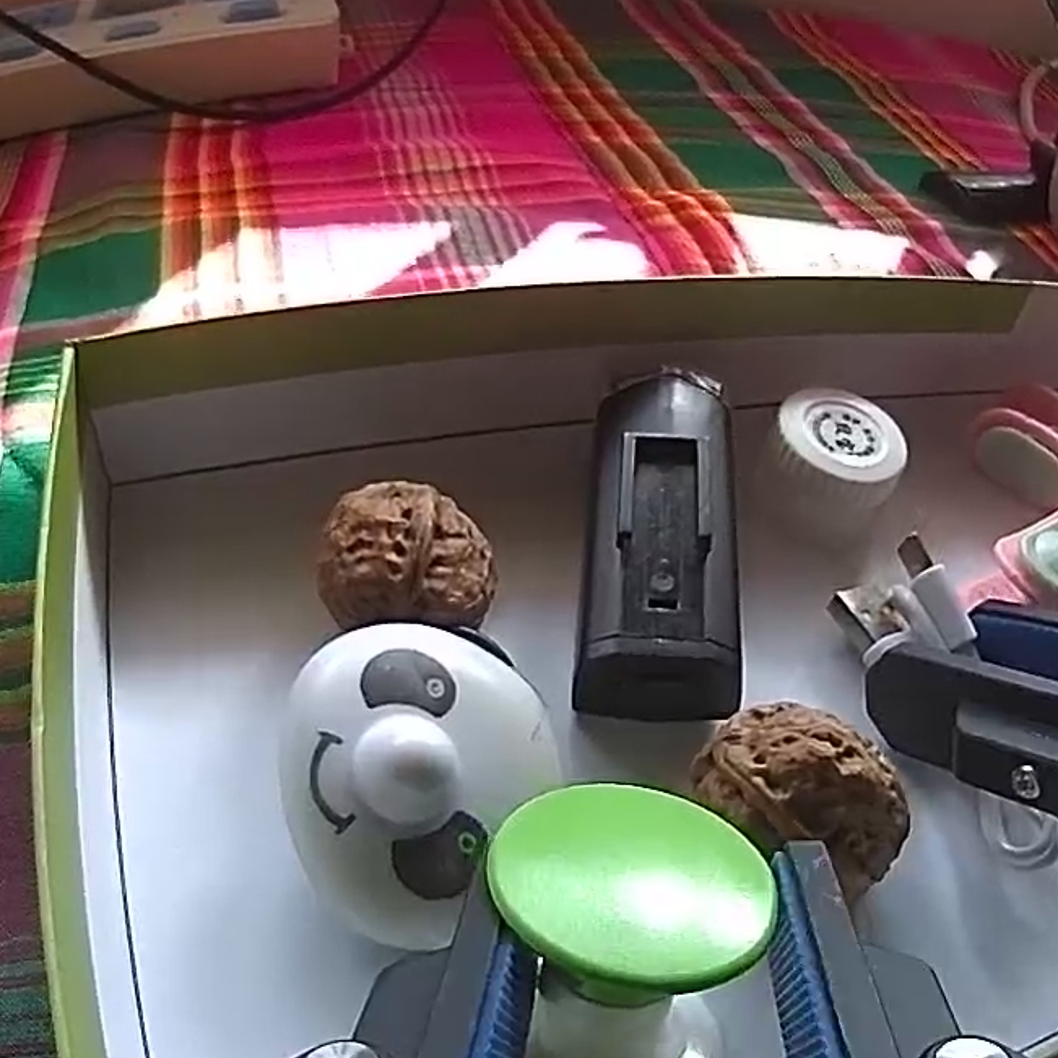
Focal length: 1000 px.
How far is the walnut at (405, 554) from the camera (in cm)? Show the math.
Actual size: about 2.7 cm
Endpoints: (317, 556), (491, 554)
Size in the image = sqrt((491 - 317)^2 + (556 - 554)^2) = 174 px
Depth = focal length * actual size / size in the image = 1000 * 2.7 / 174 = 15.5 cm
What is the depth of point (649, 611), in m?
0.152
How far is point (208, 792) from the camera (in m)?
0.139
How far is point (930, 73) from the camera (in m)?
0.417
